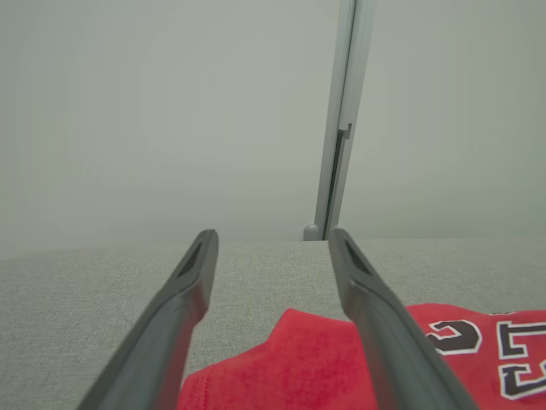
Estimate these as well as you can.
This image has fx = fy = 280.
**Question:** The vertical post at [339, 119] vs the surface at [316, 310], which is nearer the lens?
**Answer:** the surface at [316, 310]

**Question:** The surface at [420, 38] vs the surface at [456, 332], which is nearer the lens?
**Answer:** the surface at [456, 332]

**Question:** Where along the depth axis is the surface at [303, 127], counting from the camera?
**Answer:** 650 millimeters

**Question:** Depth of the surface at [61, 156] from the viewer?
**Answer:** 628 millimeters

